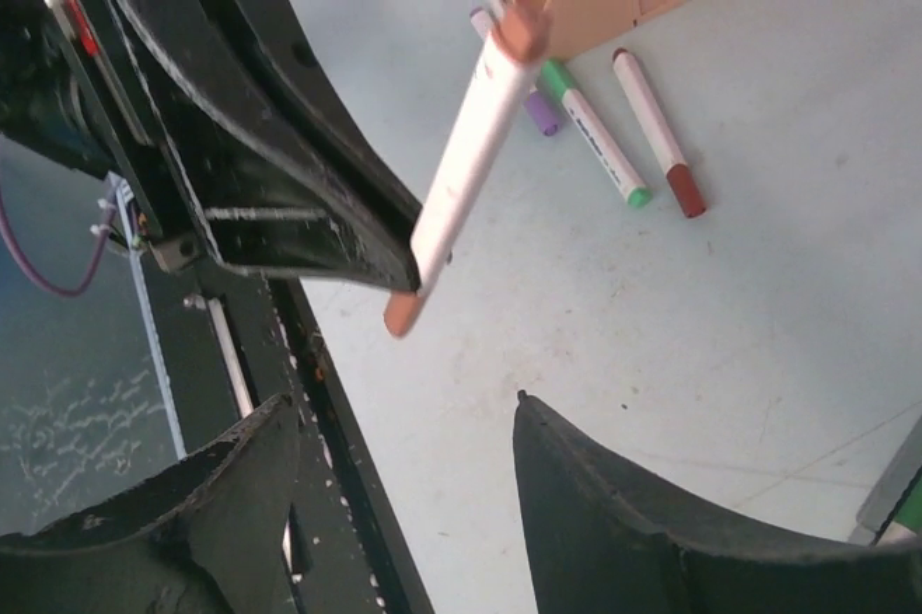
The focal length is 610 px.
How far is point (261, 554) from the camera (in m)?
0.111
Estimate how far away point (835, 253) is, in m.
0.308
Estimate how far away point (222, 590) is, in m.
0.087
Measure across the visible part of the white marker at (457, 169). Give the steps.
Actual size ≈ 1.2 cm
Opposite edges: (440, 162), (484, 180)
Apparent size = √((484 − 440)² + (180 − 162)²) = 48 px
